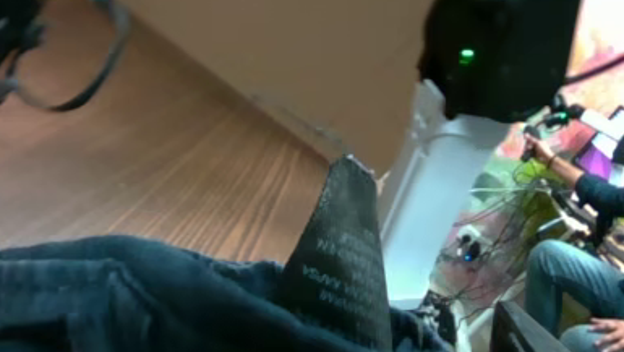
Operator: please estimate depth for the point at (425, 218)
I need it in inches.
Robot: 15.7 in
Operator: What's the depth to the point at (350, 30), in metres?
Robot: 0.919 m
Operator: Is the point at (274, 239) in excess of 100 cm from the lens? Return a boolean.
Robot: false
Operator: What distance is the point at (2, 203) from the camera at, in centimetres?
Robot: 50.6 cm
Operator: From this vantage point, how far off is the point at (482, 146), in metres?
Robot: 0.361 m
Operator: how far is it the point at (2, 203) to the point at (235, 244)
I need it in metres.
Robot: 0.253 m
